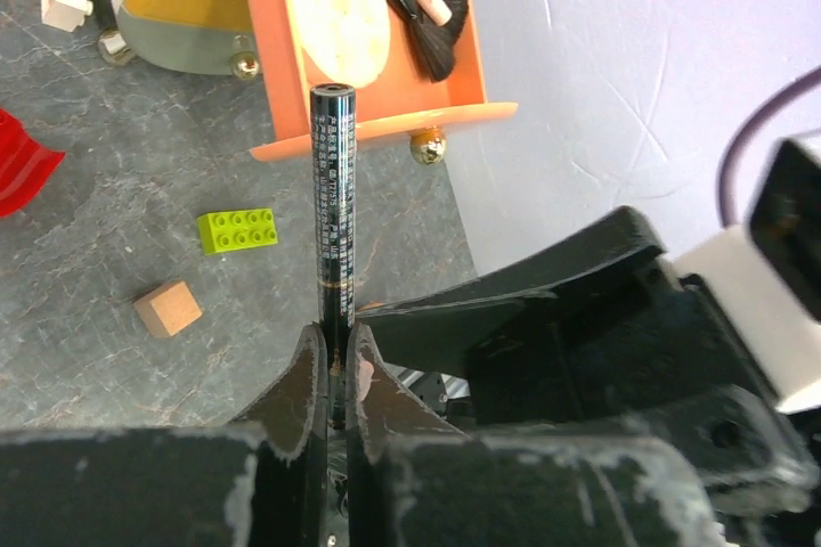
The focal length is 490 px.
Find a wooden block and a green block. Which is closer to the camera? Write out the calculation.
Wooden block: at (168, 308), depth ~ 34.5 cm
Green block: at (235, 230), depth ~ 40.5 cm
Compare the depths: 34.5 < 40.5
Closer: wooden block
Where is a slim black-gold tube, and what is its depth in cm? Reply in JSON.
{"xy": [332, 96], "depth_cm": 9.8}
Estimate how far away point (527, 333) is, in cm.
18.5
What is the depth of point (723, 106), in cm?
51.2
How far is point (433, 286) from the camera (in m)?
0.633
